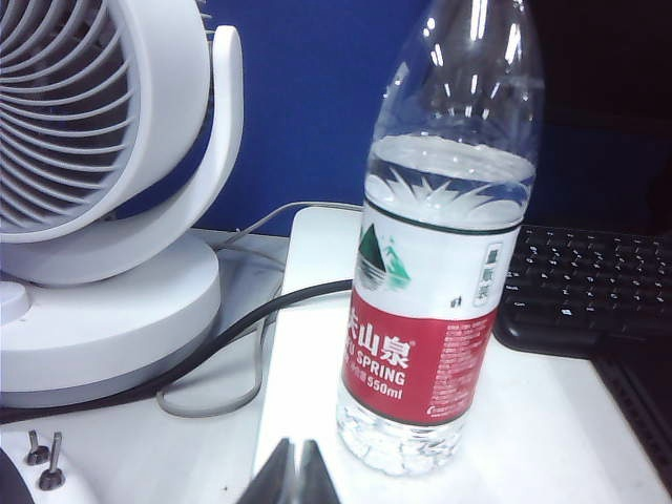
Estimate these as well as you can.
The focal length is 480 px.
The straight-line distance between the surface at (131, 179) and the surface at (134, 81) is two inches.
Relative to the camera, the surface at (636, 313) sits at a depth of thirteen inches.
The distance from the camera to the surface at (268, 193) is twenty-one inches.
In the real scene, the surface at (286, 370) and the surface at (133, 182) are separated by five inches, point to point.
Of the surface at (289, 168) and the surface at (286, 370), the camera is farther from the surface at (289, 168).
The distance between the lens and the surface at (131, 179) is ten inches.
